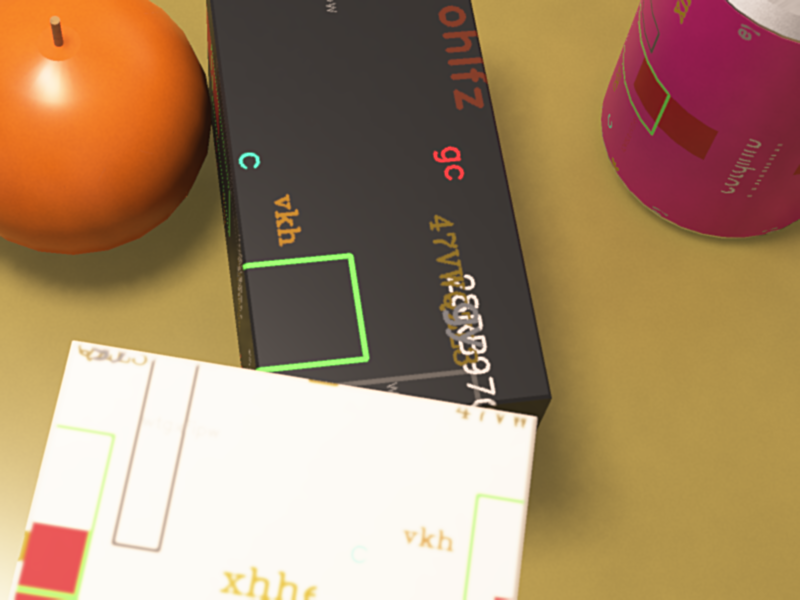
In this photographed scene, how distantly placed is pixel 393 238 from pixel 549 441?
92 mm

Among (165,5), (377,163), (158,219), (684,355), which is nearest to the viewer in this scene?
(377,163)

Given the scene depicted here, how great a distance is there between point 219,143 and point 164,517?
0.773 feet

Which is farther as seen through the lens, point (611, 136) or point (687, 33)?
point (611, 136)

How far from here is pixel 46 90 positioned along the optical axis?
0.414m

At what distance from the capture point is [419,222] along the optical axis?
0.404 metres

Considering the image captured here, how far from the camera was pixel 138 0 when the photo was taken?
439 mm

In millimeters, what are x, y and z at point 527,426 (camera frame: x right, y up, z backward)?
(19, -19, -243)

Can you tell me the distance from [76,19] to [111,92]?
23 mm

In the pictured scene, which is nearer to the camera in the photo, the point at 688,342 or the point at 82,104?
the point at 82,104

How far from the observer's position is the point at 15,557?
433 millimetres

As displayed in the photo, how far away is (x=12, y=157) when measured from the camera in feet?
1.367

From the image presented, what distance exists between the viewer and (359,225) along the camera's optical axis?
15.85 inches

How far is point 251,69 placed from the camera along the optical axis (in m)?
0.419

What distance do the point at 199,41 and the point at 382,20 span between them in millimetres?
97

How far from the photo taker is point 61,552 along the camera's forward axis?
0.750ft

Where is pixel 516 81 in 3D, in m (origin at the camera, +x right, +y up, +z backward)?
(0.037, 0.068, -0.511)
